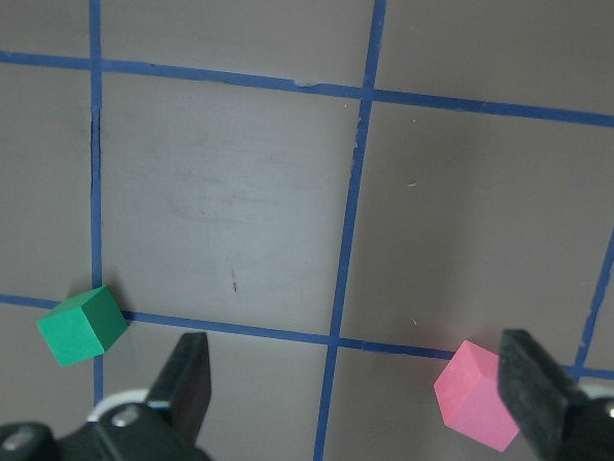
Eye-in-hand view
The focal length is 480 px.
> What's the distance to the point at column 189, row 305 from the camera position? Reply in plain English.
That's 48.4 centimetres.
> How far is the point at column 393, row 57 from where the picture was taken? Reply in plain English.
About 40.9 centimetres.
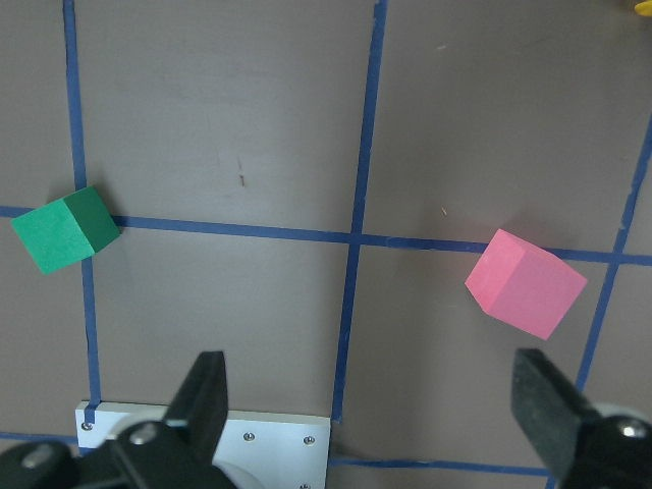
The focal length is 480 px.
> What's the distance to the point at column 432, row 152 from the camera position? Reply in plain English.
That's 40.2 centimetres.
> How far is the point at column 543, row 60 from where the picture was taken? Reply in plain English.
About 38.1 centimetres.
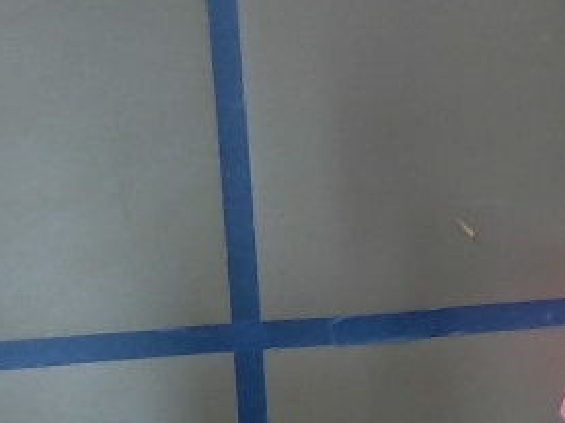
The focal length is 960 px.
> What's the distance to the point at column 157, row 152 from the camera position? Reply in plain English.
That's 31.7 centimetres.
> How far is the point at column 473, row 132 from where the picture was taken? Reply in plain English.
About 31.1 centimetres.
